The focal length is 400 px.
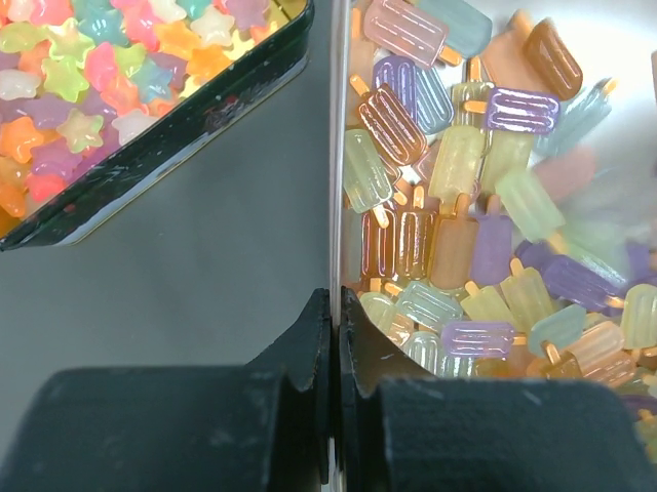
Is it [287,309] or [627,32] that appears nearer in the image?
[627,32]

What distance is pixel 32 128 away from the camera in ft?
0.612

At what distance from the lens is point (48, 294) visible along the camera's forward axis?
0.203 m

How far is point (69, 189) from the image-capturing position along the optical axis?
15.2cm

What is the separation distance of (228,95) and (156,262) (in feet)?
0.307

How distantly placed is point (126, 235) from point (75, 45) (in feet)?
0.306

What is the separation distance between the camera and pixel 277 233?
0.704ft

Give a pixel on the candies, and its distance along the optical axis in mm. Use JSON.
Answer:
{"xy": [462, 205], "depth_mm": 152}

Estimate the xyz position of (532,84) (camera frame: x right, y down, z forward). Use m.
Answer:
(0.074, -0.061, 0.149)

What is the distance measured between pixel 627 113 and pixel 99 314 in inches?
10.03

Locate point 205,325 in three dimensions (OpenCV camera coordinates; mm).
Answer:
(-68, 42, 212)

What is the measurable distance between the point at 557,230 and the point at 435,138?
62 mm

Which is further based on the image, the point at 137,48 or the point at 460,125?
the point at 137,48

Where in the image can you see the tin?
(334, 154)

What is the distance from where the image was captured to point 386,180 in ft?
0.486

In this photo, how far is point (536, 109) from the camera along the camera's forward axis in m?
0.149

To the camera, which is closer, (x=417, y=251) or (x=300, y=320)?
(x=300, y=320)

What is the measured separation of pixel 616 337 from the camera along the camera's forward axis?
0.164m

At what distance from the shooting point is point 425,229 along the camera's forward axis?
0.504 feet
